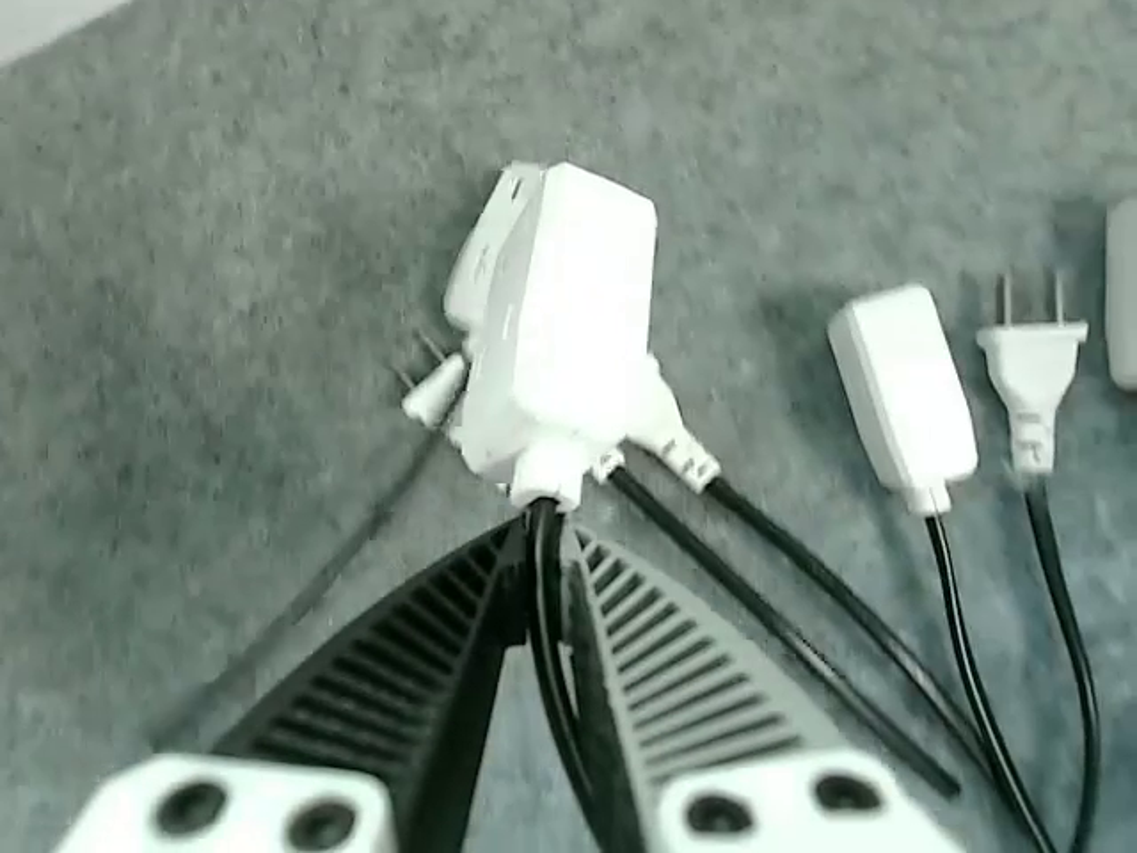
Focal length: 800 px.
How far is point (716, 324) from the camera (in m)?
0.230
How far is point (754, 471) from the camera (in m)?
0.226
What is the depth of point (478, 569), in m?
0.117
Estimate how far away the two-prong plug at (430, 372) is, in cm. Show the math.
Physical span ≈ 2.4 cm
Endpoints: (417, 420), (438, 345)
Span in pixels = sqrt((438 - 417)^2 + (420 - 345)^2) = 78 px
Distance = focal length * physical span / span in pixels = 800 * 2.4 / 78 = 24.6 cm
